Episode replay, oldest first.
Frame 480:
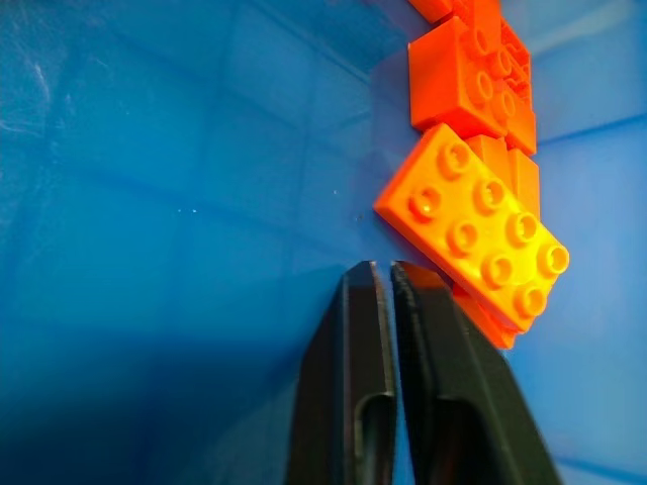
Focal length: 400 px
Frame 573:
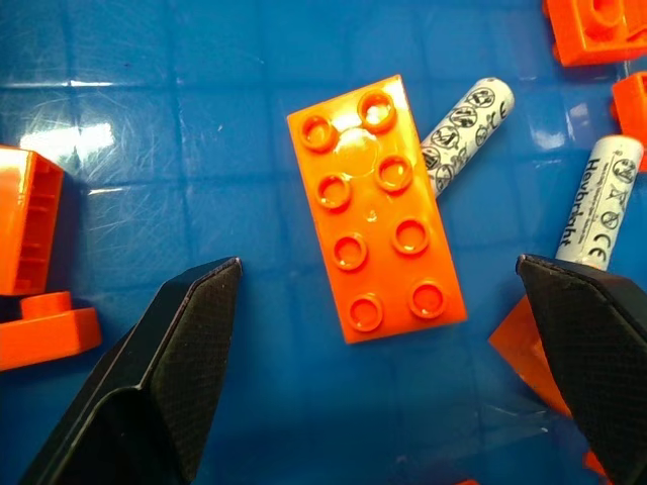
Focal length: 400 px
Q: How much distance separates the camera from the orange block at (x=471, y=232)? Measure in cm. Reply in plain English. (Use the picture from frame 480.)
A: The depth of the orange block at (x=471, y=232) is 11.2 centimetres.
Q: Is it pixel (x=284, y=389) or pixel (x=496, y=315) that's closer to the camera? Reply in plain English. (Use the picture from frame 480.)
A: Comparing pixel (x=284, y=389) with pixel (x=496, y=315), the nearer to the camera is pixel (x=284, y=389).
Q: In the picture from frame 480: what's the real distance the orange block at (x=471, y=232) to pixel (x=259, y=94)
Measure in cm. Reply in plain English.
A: The distance separating the orange block at (x=471, y=232) and pixel (x=259, y=94) is roughly 6.8 centimetres.
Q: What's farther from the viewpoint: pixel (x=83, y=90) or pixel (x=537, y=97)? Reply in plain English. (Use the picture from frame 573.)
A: Comparing pixel (x=537, y=97) and pixel (x=83, y=90), the more distant object is pixel (x=537, y=97).
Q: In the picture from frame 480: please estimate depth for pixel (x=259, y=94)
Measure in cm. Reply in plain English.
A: From where the picture was taken, pixel (x=259, y=94) is about 10.1 centimetres away.
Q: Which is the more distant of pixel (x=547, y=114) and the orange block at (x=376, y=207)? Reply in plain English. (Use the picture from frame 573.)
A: Of the two, pixel (x=547, y=114) and the orange block at (x=376, y=207), the farther is pixel (x=547, y=114).
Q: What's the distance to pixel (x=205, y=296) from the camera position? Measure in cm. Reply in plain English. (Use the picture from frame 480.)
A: Pixel (x=205, y=296) has a depth from the camera of 8.4 centimetres.
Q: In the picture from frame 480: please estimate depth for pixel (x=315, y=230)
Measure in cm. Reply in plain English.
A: The camera sees pixel (x=315, y=230) at a depth of 10.5 centimetres.
